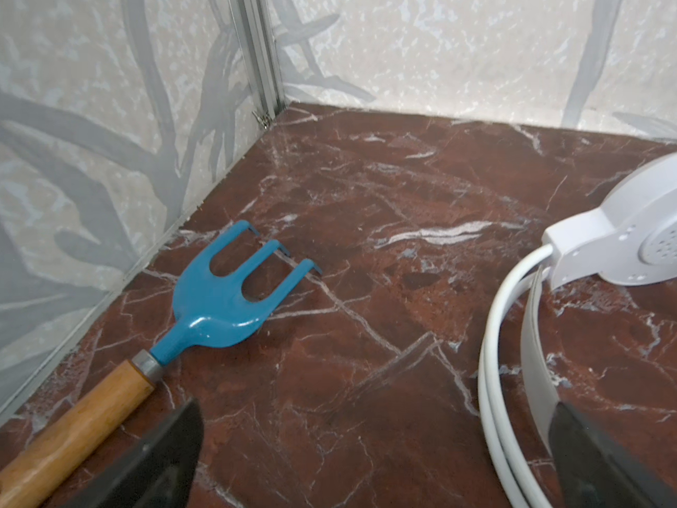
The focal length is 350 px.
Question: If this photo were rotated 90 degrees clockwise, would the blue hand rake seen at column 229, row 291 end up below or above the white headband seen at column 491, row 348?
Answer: above

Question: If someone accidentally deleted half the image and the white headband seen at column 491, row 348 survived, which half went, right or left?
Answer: left

